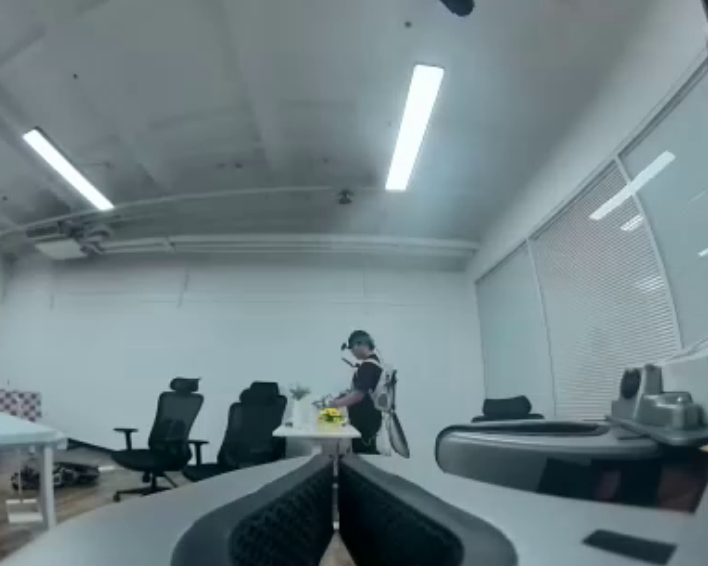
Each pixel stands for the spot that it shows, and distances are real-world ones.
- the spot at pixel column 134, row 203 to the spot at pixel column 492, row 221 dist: 408 cm.
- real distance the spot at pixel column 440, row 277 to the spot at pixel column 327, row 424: 249 cm.
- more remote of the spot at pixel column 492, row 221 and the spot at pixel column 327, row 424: The spot at pixel column 492, row 221.
